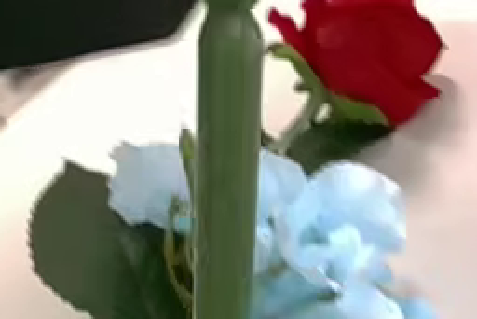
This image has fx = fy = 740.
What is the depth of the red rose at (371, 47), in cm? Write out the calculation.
Actual size ≈ 5.6 cm
Opposite edges: (319, 76), (424, 19)
Size in pixels = √((424 - 319)² + (76 - 19)²) = 119 px
Distance = focal length · actual size / size in pixels = 740 · 5.6 / 119 = 34.8 cm
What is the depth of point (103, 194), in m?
0.35
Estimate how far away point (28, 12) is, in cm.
10.4
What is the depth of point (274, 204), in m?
0.27
